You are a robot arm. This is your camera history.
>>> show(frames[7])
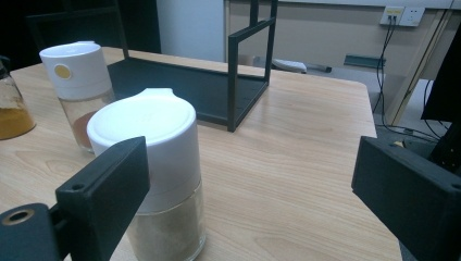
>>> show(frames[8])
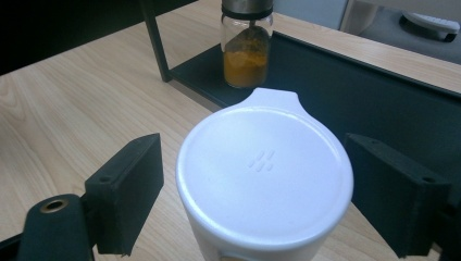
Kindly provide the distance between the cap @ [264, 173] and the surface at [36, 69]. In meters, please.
Somewhere around 0.47 metres.

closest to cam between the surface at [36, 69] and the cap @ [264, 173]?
The cap @ [264, 173] is nearer the lens.

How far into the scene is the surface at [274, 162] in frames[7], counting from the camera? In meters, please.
Around 0.35 metres.

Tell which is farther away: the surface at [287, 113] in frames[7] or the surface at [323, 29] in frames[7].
The surface at [323, 29] in frames[7] sits farther back.

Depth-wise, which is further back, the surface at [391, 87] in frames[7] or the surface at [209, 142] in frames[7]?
My answer is the surface at [391, 87] in frames[7].

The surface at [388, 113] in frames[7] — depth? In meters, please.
Estimated at 1.68 metres.

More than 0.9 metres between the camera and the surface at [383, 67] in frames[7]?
Yes

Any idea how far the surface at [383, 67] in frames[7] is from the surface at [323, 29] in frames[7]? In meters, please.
About 0.46 metres.

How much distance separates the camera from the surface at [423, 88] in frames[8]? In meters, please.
The surface at [423, 88] in frames[8] sits about 0.35 metres away.

